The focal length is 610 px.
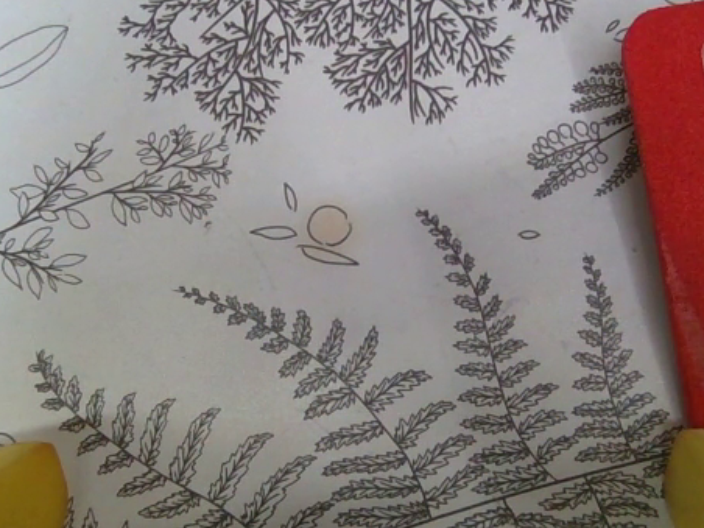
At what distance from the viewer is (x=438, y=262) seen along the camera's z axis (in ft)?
0.335

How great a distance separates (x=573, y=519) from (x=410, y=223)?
2.12 inches

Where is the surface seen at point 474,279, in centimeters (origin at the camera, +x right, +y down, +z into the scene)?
(2.0, 0.3, 10.1)

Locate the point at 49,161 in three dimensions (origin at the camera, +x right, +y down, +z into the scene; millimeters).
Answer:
(-56, -19, 111)

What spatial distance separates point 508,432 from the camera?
0.323ft

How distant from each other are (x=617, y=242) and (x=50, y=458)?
9.6 cm

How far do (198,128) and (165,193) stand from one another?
0.013 metres

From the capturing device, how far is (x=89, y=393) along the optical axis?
10.6cm

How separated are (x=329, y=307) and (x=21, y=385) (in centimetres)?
5.6

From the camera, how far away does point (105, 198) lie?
0.109m

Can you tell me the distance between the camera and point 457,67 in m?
0.105

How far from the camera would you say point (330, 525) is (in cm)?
10.0

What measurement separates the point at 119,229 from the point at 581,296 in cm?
8.1

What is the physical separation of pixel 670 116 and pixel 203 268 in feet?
0.263

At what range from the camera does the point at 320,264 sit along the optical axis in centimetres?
10.4

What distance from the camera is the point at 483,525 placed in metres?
0.097

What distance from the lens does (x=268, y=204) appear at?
0.348 feet

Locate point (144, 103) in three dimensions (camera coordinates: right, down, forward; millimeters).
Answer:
(-38, -29, 110)
